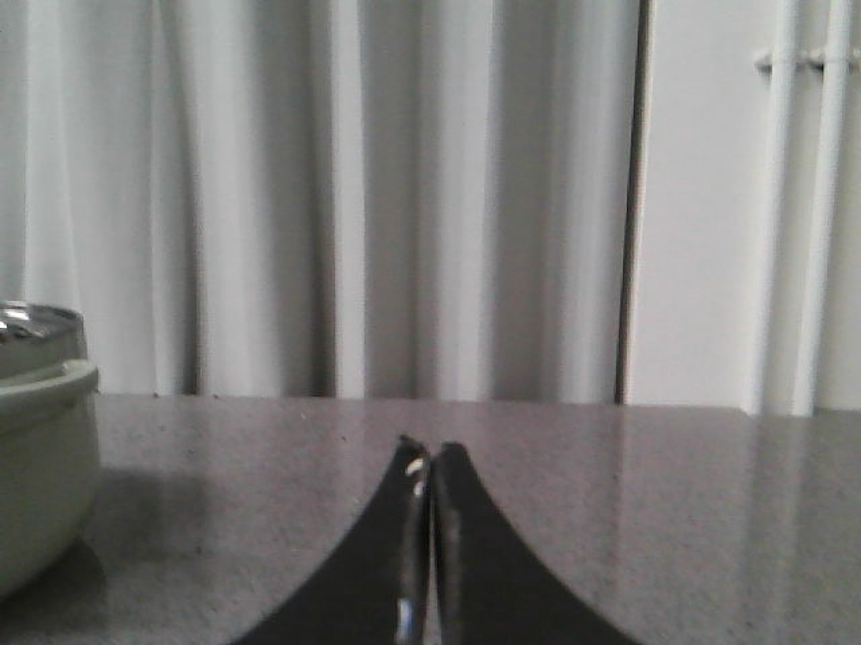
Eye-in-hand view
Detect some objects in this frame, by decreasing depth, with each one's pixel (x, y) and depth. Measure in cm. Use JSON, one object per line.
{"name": "gray curtain", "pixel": [342, 198], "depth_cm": 69.0}
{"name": "white pipe", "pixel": [784, 53], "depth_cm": 64.2}
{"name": "white pipe", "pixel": [837, 51], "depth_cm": 63.1}
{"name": "light green pot", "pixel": [50, 456], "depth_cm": 30.9}

